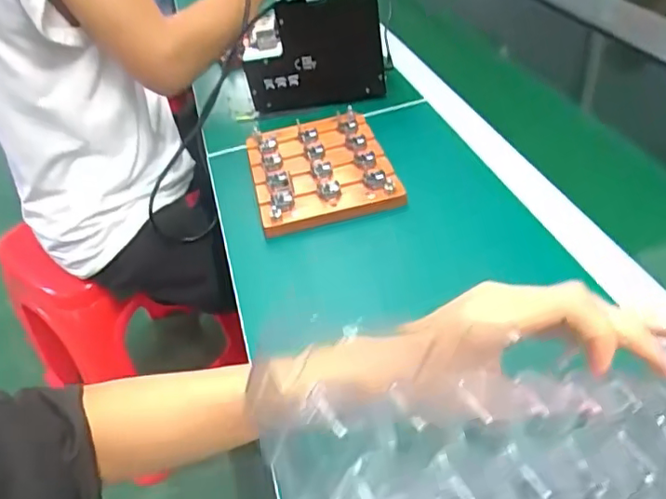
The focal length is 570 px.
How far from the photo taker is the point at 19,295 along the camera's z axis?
0.999 m

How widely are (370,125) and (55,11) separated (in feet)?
1.274

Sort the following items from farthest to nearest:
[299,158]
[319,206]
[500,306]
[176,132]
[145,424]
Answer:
[176,132] > [299,158] > [319,206] > [145,424] > [500,306]

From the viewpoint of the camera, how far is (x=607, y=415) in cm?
23.7

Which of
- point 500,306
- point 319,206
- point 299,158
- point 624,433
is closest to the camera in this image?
point 624,433

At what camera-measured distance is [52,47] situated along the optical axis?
2.218 feet

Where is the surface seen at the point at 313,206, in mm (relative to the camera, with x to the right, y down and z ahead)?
(-20, -44, 579)

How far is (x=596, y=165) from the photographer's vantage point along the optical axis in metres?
1.648

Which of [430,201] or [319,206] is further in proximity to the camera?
[430,201]

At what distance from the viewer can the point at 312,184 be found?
604 mm

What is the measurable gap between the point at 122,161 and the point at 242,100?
0.624 ft

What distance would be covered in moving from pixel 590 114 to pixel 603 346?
4.795 ft

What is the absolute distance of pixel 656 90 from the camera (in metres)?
1.503

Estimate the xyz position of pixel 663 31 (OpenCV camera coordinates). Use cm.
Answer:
(88.7, -58.5, 152.2)

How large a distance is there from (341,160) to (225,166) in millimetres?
153

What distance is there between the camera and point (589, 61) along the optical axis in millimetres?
1481

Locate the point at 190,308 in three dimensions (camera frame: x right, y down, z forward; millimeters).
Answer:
(-334, 138, 1327)

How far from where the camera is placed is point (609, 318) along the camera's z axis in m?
0.276

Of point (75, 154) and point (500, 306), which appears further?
point (75, 154)

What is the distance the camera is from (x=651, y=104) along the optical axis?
152.1cm

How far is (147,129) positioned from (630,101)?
1285mm

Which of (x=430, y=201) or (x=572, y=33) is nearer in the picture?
(x=430, y=201)

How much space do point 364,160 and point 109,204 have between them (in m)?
0.408
